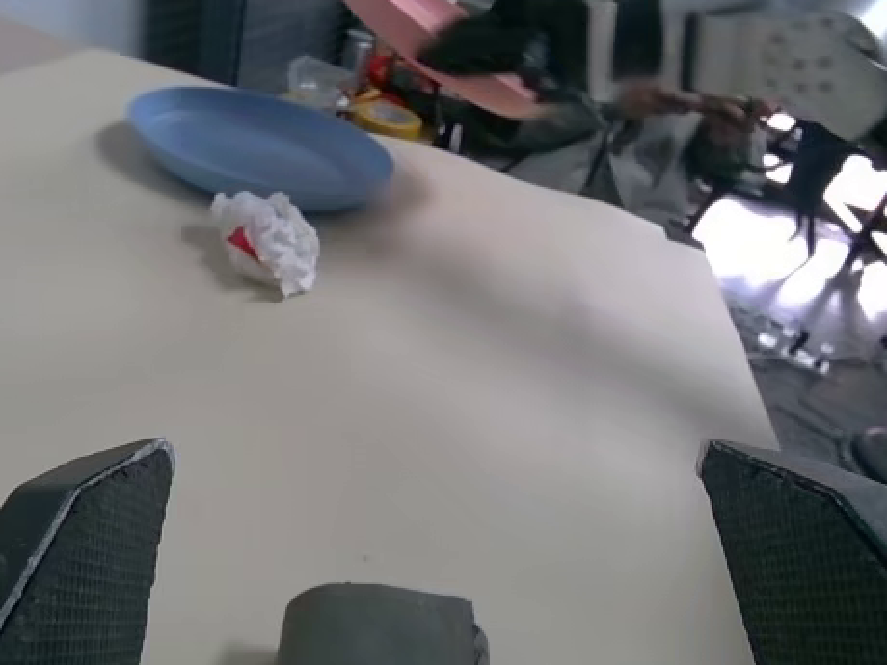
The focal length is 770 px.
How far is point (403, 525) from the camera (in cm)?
28.3
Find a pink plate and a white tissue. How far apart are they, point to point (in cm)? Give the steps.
Pink plate: pixel (402, 8), depth ≈ 42.3 cm
White tissue: pixel (282, 241), depth ≈ 39.9 cm
Difference in the image plane ≈ 15.0 cm
Depth difference = 42.3 - 39.9 = 2.4 cm
Straight-line distance = √(difference in the image plane² + depth difference²) = √(15.0² + 2.4²) = 15.2 cm
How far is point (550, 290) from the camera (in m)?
0.496
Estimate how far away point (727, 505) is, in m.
0.091
